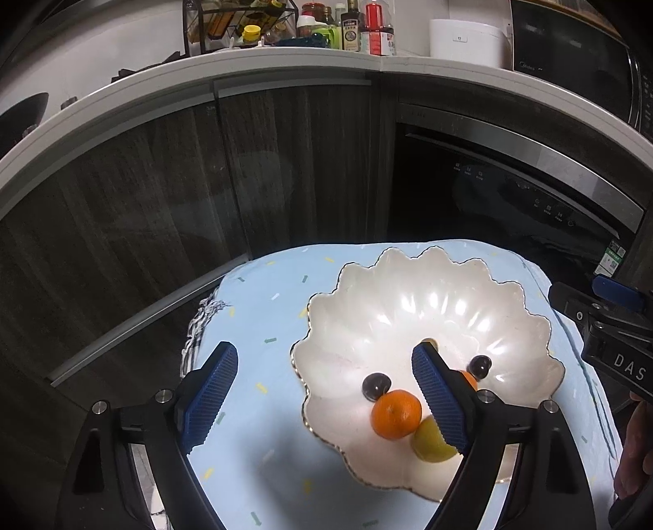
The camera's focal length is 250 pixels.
| point (224,141) depth value | 35.6 centimetres |
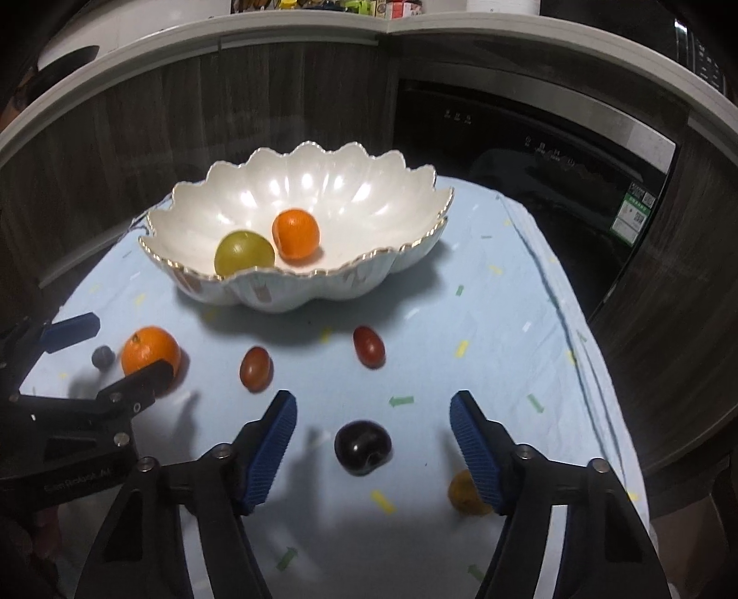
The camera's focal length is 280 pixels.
| point (553,211) depth value | 36.8 centimetres |
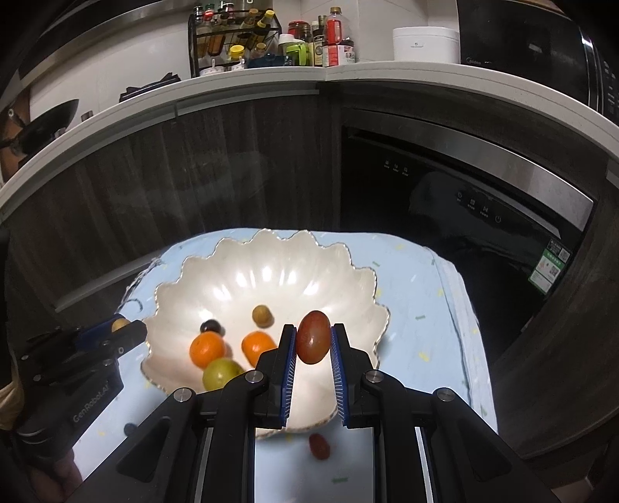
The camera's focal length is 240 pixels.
| point (247,245) depth value | 35.1 centimetres |
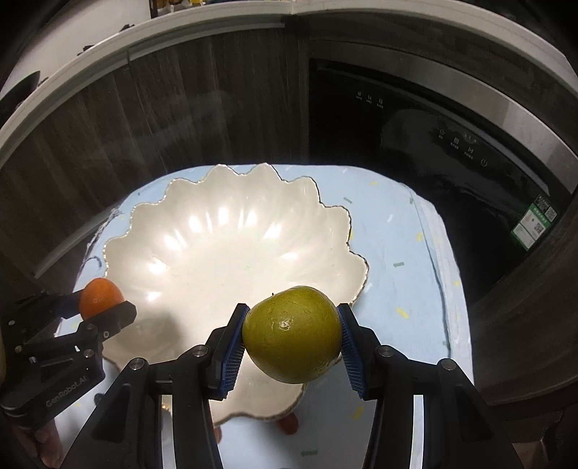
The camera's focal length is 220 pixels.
| point (365,190) depth value | 31.9 centimetres |
